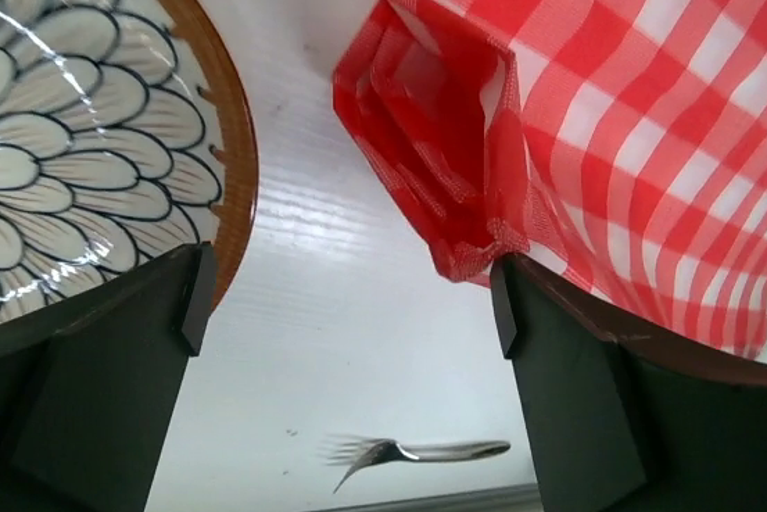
[request] With the gripper fixed, is moving the plate at (92, 139) to the right what it would take to align them?
A) Yes B) No
[reply] A) Yes
[request] For the metal fork at (361, 454), the stationary target, which direction must the plate at (92, 139) be moved horizontally in the image?
A) right B) left
[reply] A) right
[request] Looking from the plate at (92, 139) in the image, is the metal fork at (361, 454) up or down?
A) up B) down
[reply] B) down
[request] Choose farther or closer: relative to the camera, which way must the metal fork at (361, 454) move to reach the plate at (92, 139)?
A) closer B) farther
[reply] A) closer
